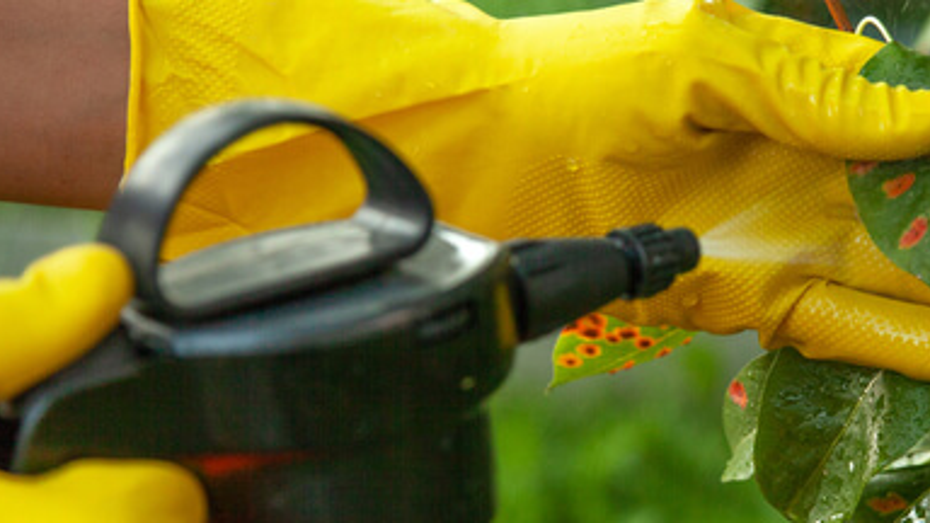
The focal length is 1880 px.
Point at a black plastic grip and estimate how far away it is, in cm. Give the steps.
Location: (267, 250)
Edges: (100, 233), (432, 204)
Size in the image = sqrt((432 - 100)^2 + (233 - 204)^2) = 333 px
True size ≈ 7.8 cm
Distance from the camera = focal length * true size / size in the image = 1880 * 7.8 / 333 = 44.0 cm
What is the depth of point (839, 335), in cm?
61.8
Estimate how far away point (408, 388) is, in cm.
44.0
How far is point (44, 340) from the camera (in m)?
0.430
